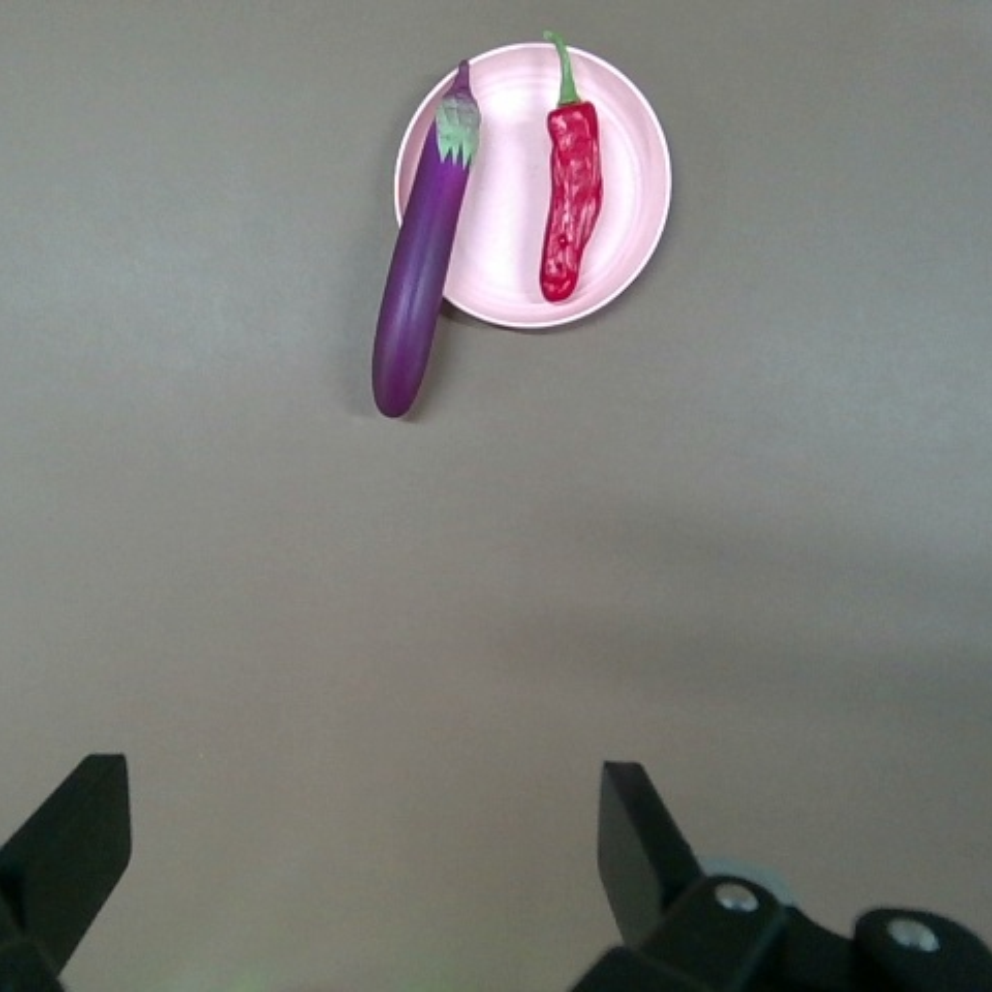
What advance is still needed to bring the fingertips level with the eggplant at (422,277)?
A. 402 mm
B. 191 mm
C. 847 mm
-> A
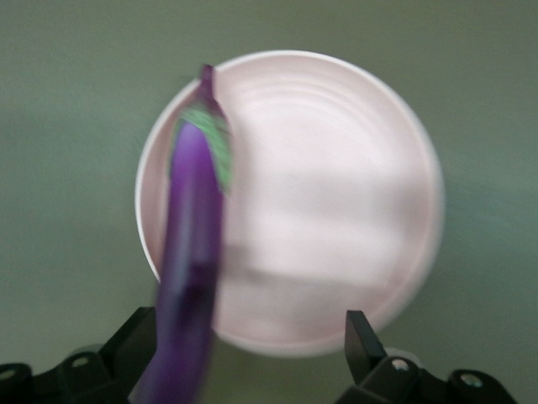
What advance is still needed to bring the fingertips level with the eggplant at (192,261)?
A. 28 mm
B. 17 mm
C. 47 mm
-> A
